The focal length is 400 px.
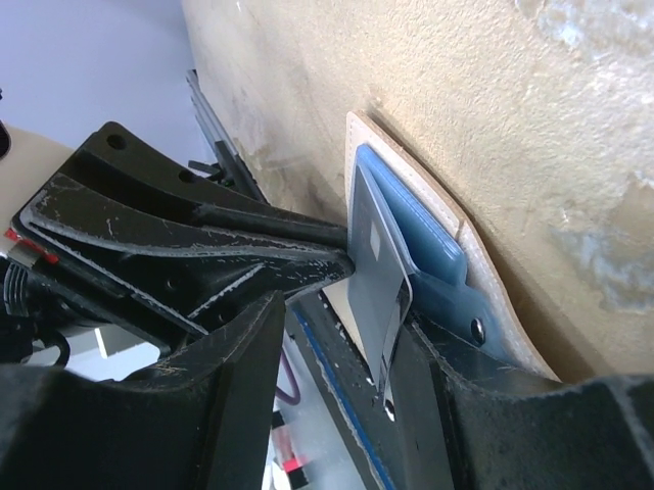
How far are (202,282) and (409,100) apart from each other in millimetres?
122

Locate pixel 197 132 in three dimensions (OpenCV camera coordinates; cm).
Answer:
(-21.3, -18.5, 62.0)

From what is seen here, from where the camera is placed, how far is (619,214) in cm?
6.7

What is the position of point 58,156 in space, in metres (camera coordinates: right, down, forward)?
(-0.118, -0.040, 0.169)

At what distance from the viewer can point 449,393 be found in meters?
0.066

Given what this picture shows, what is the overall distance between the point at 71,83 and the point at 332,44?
1.703 feet

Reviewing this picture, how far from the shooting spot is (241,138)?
1.189ft

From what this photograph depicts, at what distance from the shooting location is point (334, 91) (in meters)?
0.156

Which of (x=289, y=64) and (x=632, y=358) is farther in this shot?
(x=289, y=64)

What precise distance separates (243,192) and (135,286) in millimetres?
217

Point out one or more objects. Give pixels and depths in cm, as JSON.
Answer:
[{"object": "raised card", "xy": [376, 265], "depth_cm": 14.1}]

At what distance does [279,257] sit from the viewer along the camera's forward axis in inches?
6.44

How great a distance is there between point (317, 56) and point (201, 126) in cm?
47.2

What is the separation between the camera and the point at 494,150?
89mm

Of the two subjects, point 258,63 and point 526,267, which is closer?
point 526,267

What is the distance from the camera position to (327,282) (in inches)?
6.73

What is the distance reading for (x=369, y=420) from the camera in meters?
0.234

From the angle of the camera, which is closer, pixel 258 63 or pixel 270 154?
pixel 258 63
